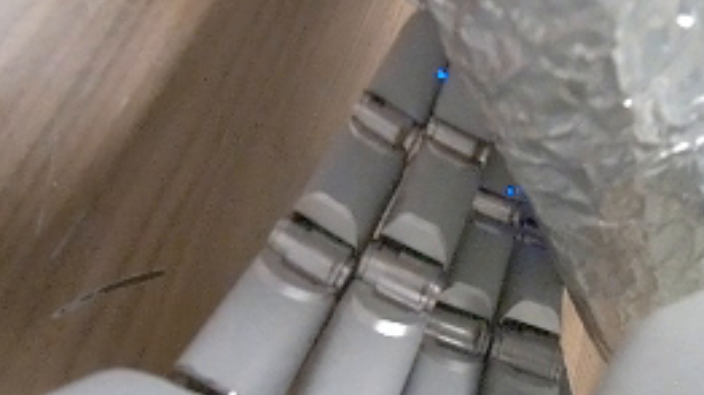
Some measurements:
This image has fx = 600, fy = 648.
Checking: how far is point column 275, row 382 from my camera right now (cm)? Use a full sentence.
From the lens, point column 275, row 382 is about 9 centimeters away.

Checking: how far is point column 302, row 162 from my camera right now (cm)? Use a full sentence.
From the lens, point column 302, row 162 is about 28 centimeters away.

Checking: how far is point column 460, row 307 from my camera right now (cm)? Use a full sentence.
From the lens, point column 460, row 307 is about 11 centimeters away.

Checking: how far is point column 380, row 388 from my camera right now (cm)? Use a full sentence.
From the lens, point column 380, row 388 is about 10 centimeters away.

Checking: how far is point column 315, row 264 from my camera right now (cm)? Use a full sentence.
From the lens, point column 315, row 264 is about 11 centimeters away.

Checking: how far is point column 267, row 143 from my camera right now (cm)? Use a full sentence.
From the lens, point column 267, row 143 is about 27 centimeters away.

